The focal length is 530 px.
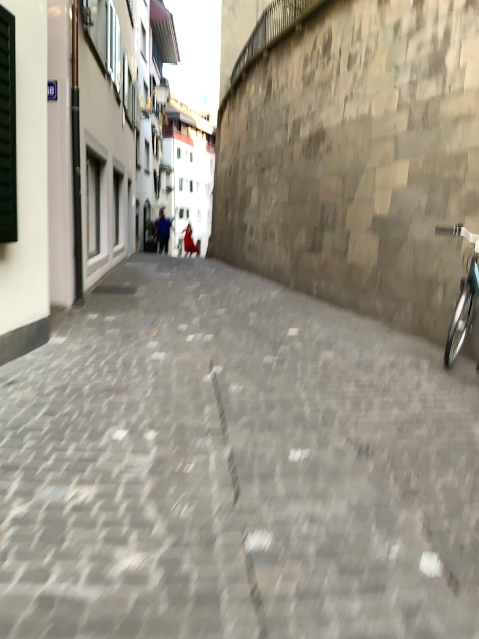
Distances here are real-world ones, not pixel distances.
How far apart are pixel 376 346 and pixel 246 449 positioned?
2304 millimetres

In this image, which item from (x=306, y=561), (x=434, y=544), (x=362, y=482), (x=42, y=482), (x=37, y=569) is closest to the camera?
(x=37, y=569)

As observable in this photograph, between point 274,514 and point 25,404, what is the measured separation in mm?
1781

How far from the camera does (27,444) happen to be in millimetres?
2711

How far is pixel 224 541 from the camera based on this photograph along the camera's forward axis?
6.77 feet

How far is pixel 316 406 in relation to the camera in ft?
11.5

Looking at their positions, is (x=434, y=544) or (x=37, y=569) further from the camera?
(x=434, y=544)

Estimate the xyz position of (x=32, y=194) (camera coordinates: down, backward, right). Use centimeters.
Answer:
(-91, -412, -160)

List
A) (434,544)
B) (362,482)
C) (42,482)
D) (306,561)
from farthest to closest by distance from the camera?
(362,482) → (42,482) → (434,544) → (306,561)

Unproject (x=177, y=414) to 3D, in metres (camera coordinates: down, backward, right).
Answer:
(0.64, -3.34, -0.39)

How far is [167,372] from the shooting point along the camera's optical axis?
416 centimetres

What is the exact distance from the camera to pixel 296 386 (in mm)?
3902

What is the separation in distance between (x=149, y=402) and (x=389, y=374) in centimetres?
187

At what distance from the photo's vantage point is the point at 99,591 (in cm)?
173

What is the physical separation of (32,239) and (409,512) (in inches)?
132

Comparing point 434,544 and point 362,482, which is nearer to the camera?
point 434,544

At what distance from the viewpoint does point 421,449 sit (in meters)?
2.89

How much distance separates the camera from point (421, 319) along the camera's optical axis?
4977mm

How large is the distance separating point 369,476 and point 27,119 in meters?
3.43

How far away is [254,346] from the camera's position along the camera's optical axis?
4.89 meters

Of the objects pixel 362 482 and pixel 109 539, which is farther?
pixel 362 482

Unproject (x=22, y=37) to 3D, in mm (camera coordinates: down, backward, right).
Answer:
(-1986, -3842, -1561)

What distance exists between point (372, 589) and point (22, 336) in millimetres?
3329
